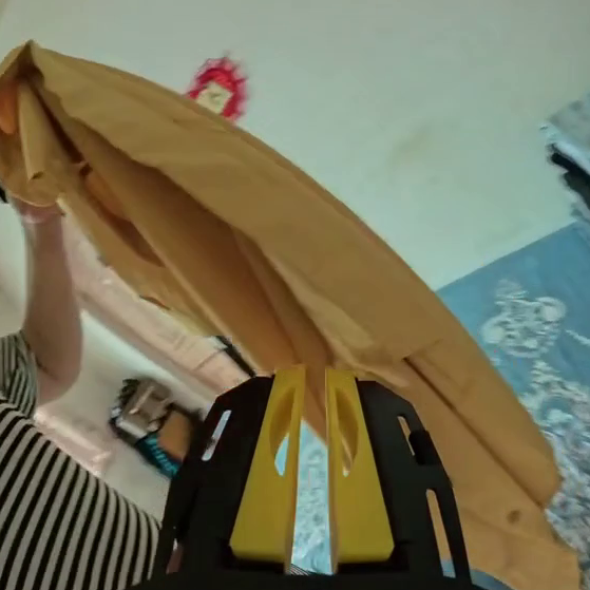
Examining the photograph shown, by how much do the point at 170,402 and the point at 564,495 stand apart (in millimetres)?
3574

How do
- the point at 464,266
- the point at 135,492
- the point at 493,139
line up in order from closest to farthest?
the point at 493,139
the point at 464,266
the point at 135,492

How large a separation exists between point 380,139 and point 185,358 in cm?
260.2

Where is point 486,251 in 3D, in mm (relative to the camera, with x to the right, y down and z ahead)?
(862, -246, 1209)

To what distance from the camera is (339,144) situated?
3.857ft

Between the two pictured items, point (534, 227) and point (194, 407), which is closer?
point (534, 227)

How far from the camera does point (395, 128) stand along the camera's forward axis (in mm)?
1067

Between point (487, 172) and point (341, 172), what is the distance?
600 millimetres

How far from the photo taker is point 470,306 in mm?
1133

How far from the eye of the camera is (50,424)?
2.779m

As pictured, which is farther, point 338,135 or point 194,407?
point 194,407

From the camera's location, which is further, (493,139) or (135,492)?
(135,492)

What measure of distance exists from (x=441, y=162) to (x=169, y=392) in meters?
3.378

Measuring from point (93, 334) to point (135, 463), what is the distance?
73.01 inches

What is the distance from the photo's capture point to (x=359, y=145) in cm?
115.3

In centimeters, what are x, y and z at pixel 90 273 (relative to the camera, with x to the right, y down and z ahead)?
(-186.4, -30.0, 240.6)

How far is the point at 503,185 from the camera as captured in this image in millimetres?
1024

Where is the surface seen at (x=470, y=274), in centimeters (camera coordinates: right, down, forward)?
(81.9, -13.5, 127.4)

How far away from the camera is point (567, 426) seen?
0.508 metres

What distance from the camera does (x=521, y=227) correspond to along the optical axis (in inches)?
42.53

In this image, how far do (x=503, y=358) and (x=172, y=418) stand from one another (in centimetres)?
344.5

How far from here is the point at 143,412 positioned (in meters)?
2.844

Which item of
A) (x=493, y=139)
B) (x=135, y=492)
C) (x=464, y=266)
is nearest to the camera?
(x=493, y=139)
